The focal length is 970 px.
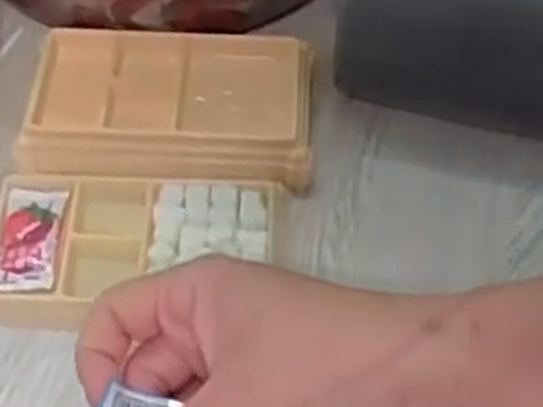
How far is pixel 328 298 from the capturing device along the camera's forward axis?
31.6cm

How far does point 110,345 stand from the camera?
1.116 ft

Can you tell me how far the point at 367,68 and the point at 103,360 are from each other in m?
0.208

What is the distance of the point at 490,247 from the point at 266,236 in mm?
106

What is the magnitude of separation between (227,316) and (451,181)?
0.189m

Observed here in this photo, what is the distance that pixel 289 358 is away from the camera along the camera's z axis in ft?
0.995

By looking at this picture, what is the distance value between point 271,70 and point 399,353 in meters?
0.217

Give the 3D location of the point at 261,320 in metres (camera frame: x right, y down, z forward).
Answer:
(-0.003, 0.038, 0.311)

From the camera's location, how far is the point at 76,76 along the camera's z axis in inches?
19.32

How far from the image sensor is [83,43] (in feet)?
1.606

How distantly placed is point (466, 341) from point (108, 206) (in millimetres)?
207

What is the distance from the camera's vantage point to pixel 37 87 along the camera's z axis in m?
0.497

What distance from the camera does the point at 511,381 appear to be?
0.317 meters

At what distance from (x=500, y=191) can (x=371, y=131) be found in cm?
7.1

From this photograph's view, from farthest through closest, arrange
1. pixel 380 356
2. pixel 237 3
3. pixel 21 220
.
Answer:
pixel 237 3 → pixel 21 220 → pixel 380 356

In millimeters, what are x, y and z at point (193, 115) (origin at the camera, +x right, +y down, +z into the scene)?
(-39, -44, 477)

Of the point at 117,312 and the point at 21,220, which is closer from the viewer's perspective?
the point at 117,312

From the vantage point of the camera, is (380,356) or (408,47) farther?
(408,47)

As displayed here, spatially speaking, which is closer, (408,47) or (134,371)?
(134,371)

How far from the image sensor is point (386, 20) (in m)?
0.450

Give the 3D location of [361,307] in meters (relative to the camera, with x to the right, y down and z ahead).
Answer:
(0.029, 0.033, 0.313)

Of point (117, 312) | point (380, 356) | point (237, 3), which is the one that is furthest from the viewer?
point (237, 3)

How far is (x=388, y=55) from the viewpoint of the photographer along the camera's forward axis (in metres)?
0.463
